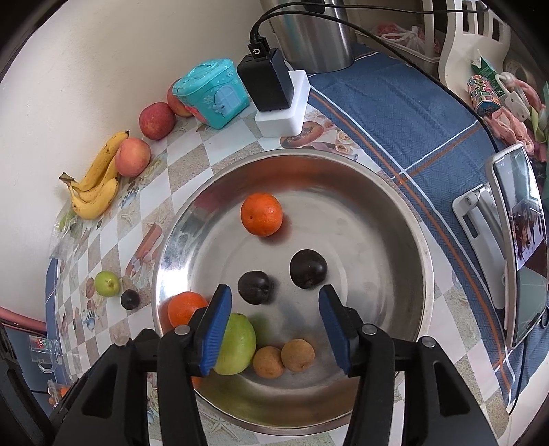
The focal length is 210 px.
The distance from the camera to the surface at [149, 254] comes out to 23.6 cm.
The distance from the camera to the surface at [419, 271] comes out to 11.2 cm.
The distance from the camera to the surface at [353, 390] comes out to 11.2 cm.
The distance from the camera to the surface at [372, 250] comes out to 15.2 cm.
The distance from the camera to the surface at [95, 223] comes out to 33.4 cm.
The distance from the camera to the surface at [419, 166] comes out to 16.1 cm.
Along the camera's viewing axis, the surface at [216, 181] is 19.0 cm out.
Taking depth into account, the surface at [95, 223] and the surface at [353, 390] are 51.3 cm apart.
